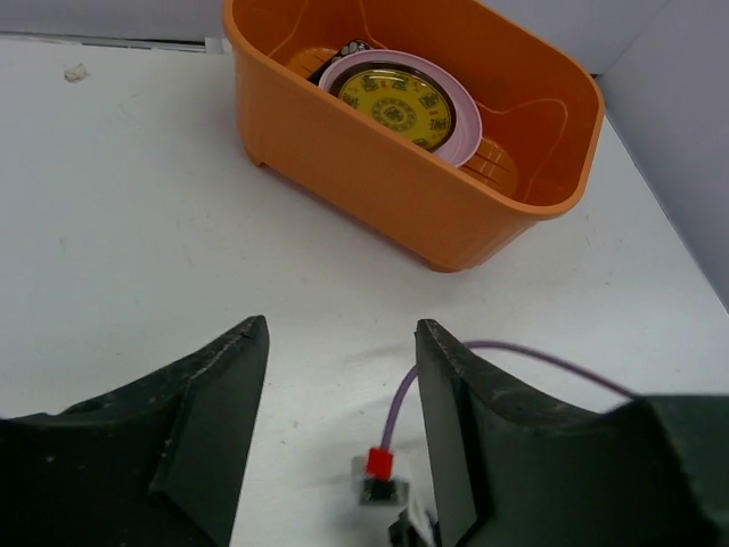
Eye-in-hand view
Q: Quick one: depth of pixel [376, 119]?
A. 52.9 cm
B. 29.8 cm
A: A. 52.9 cm
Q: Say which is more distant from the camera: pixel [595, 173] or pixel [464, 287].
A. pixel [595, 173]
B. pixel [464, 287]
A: A. pixel [595, 173]
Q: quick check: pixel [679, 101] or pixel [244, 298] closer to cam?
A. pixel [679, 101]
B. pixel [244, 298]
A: B. pixel [244, 298]
